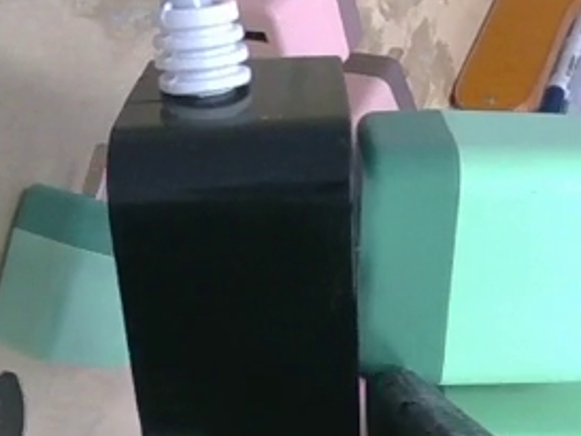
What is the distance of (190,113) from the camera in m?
0.12

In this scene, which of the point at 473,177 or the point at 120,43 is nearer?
the point at 473,177

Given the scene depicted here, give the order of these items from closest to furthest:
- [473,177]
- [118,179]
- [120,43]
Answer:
1. [118,179]
2. [473,177]
3. [120,43]

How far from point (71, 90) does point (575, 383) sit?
16.9 cm

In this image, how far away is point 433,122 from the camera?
0.14 metres

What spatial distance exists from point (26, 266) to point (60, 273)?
0.038 ft

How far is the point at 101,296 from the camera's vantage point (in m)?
0.25

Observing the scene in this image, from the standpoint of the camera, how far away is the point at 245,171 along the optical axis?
0.362ft

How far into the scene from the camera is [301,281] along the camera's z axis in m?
0.11

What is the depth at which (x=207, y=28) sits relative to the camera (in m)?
0.12

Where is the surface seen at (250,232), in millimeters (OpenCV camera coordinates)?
(-5, 2, 111)

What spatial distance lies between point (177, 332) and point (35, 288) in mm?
136

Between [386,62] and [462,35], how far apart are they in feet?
0.41

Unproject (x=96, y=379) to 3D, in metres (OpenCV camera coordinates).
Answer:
(-0.063, 0.052, 0.292)

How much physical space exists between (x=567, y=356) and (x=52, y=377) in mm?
177

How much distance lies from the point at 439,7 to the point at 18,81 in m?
0.26

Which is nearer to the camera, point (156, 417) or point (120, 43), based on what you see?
point (156, 417)

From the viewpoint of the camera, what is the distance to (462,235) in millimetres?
135

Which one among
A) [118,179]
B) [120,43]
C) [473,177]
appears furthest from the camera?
[120,43]

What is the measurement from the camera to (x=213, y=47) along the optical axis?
0.397ft

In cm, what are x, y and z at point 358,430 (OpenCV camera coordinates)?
(0.9, 2.9, 12.4)

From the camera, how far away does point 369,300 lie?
0.461 feet
